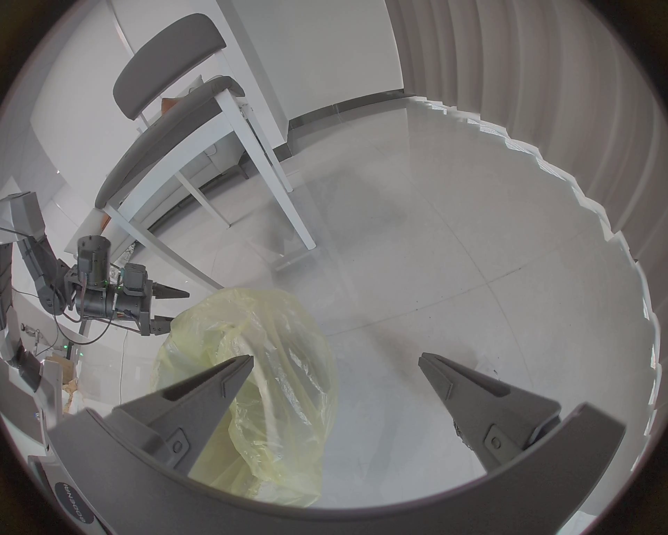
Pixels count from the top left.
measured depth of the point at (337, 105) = 1.289 m
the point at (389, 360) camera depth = 0.314 m
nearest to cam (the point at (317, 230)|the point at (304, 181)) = The point at (317, 230)
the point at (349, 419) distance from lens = 0.274 m
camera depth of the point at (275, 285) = 0.496 m
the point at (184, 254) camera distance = 0.788 m
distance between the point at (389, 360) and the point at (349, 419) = 0.137 m
